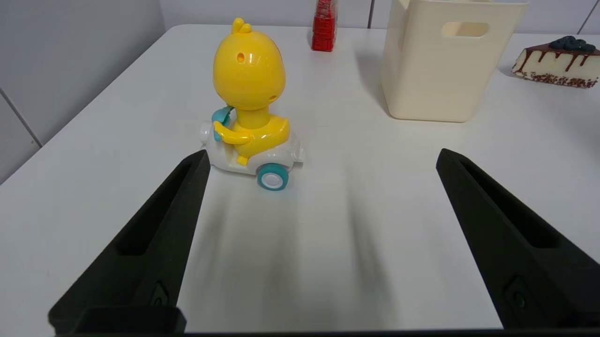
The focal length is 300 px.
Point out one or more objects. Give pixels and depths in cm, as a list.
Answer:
- white table (93, 140): 29.9 cm
- cream bin (445, 70): 29.4 cm
- milk (324, 25): 46.5 cm
- yellow duck toy (248, 103): 21.5 cm

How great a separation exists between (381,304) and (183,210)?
14.3 cm

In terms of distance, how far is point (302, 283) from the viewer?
19.4cm

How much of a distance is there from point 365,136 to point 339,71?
0.518 feet

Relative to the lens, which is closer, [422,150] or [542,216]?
[542,216]

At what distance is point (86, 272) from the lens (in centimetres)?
6.8

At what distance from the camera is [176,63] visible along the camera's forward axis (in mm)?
440

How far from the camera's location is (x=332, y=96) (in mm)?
377

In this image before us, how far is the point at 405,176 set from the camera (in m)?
0.271

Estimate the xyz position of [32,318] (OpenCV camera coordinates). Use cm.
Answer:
(-15.7, 8.4, 17.3)

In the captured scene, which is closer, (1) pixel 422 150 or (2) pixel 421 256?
(2) pixel 421 256

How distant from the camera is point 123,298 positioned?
6.3 cm

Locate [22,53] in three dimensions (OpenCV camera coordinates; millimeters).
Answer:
(-264, -112, 282)

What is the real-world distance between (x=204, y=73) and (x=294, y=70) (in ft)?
0.408

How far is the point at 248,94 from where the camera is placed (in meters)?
0.208

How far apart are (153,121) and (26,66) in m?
0.118

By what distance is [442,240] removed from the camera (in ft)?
0.724

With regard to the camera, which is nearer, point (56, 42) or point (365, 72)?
point (56, 42)
